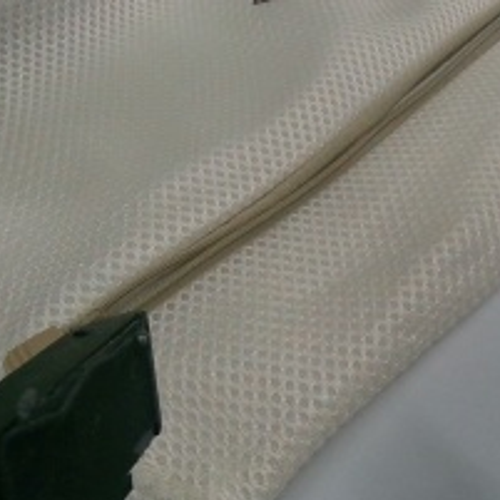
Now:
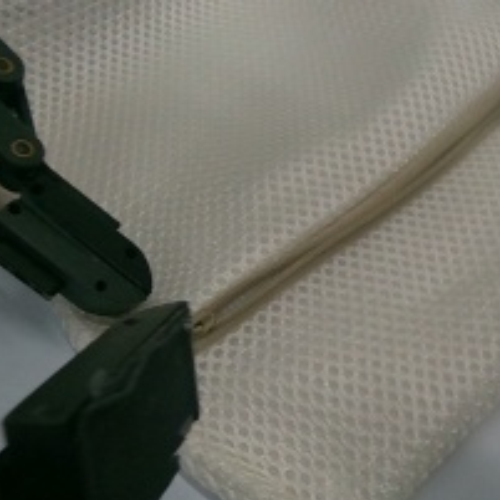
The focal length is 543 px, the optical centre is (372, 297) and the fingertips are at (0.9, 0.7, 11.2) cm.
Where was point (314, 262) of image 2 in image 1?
[210, 261]
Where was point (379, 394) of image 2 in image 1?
[263, 381]
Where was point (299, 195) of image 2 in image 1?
[195, 194]
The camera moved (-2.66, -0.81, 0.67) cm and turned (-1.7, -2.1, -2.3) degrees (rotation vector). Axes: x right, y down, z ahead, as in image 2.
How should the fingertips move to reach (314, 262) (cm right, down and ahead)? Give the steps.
In image 1: (210, 261)
Lens distortion: small
With the camera's turn undone = (210, 261) rotated by (1.7, 2.1, 2.3) degrees = (233, 239)
Parallax in x = 233 − 314 = -81 px
Pixels from centre = 233 − 372 = -139 px
Depth = (focal length × move right − pixels from centre × move ahead) / parallax = (543 × (-2.66) − (-139) × 0.67) / (-81) = (-1444.38 − (-93.13)) / (-81) = -1351.25 / (-81) = 16.7 cm
Right of the camera = (x − centre x) × depth / focal length = (314 − 372) × 16.7 / 543 = -1.8 cm
Down from the camera = (y − centre y) × depth / focal length = (262 − 297) × 16.7 / 543 = -1.1 cm
From the fingertips = (right, down, depth) − fingertips = (-1.8, -1.1, 16.7) − (0.9, 0.7, 11.2) = (-2.7, -1.8, 5.5) cm
Between the fingers? no
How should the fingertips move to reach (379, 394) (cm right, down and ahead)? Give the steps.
In image 1: (263, 381)
Lens distortion: small
With the camera's turn undone = (263, 381) rotated by (1.7, 2.1, 2.3) degrees = (281, 360)
Parallax in x = 281 − 379 = -98 px
Pixels from centre = 281 − 372 = -91 px
Depth = (focal length × move right − pixels from centre × move ahead) / parallax = (543 × (-2.66) − (-91) × 0.67) / (-98) = (-1444.38 − (-60.97)) / (-98) = -1383.41 / (-98) = 14.1 cm
Right of the camera = (x − centre x) × depth / focal length = (379 − 372) × 14.1 / 543 = 0.2 cm
Down from the camera = (y − centre y) × depth / focal length = (394 − 297) × 14.1 / 543 = 2.5 cm
From the fingertips = (right, down, depth) − fingertips = (0.2, 2.5, 14.1) − (0.9, 0.7, 11.2) = (-0.7, 1.8, 2.9) cm
Between the fingers? no
